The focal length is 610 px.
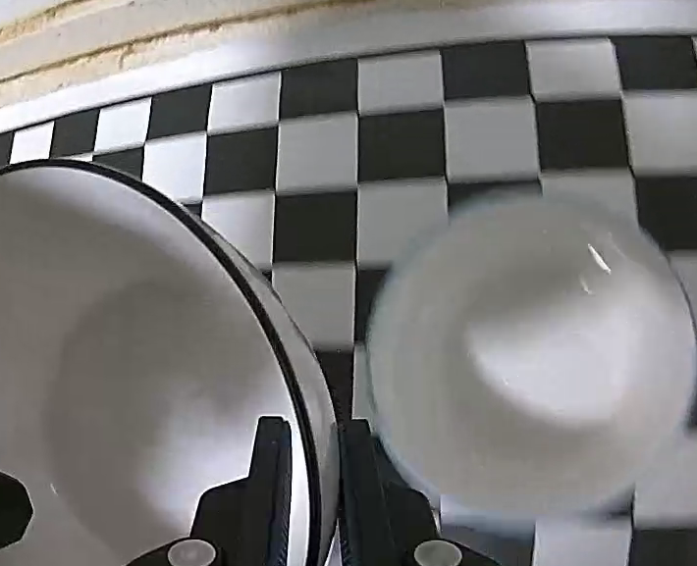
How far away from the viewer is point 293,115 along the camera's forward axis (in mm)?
306

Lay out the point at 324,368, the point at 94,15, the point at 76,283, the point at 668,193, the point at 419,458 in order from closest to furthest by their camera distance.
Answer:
the point at 76,283, the point at 419,458, the point at 668,193, the point at 324,368, the point at 94,15

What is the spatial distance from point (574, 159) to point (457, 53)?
79mm

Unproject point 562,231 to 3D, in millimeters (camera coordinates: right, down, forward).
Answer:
(73, -17, 196)

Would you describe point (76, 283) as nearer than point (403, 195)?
Yes

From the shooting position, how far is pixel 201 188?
0.318 metres

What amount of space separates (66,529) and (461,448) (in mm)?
138

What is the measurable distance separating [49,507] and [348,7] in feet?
0.912

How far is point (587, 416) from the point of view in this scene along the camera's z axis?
0.232m

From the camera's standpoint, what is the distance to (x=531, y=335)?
23.9 cm

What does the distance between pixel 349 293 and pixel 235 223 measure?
73mm

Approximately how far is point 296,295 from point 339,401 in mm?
55

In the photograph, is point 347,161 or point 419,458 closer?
point 419,458

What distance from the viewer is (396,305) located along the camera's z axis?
20.9 cm

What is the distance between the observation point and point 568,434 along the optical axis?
22.7cm

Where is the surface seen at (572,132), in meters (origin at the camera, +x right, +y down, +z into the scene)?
(0.104, -0.068, 0.259)

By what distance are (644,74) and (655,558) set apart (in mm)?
220

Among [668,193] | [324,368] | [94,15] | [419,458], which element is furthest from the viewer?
[94,15]

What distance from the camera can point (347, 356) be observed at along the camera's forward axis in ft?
0.914

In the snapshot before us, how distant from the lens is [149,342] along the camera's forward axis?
0.470 feet

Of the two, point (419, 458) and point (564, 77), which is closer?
point (419, 458)

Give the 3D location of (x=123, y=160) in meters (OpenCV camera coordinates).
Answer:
(-0.134, -0.074, 0.339)

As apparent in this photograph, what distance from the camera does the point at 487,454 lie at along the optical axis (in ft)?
0.704
